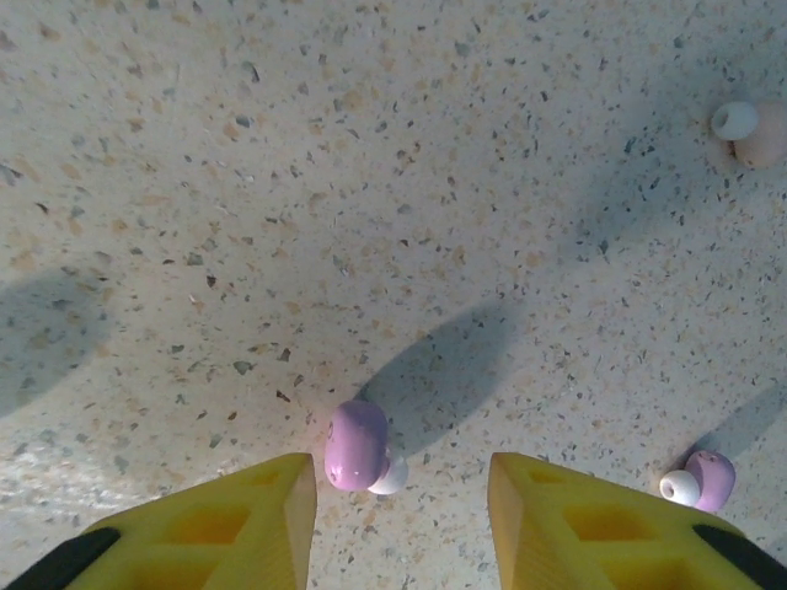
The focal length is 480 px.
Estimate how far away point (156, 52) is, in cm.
9.6
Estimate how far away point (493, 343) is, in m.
0.137
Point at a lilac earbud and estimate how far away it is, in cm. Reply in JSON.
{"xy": [359, 461], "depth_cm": 11.0}
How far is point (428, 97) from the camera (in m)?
0.119
